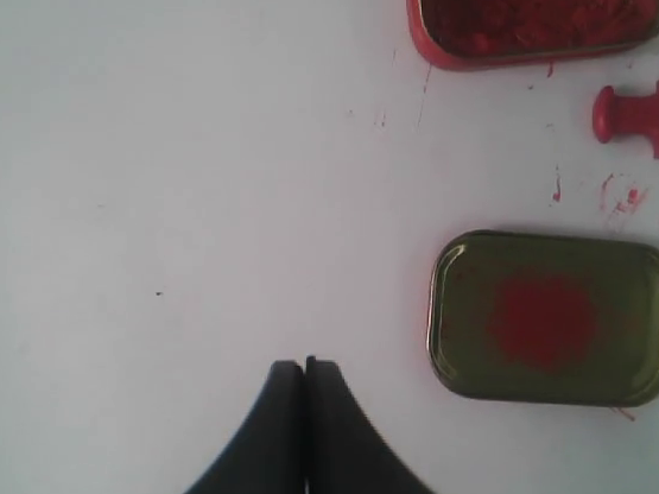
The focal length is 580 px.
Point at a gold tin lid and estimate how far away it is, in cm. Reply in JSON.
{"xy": [540, 318], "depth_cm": 31.1}
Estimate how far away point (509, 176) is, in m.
0.310
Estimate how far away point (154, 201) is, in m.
0.295
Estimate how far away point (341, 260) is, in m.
0.303
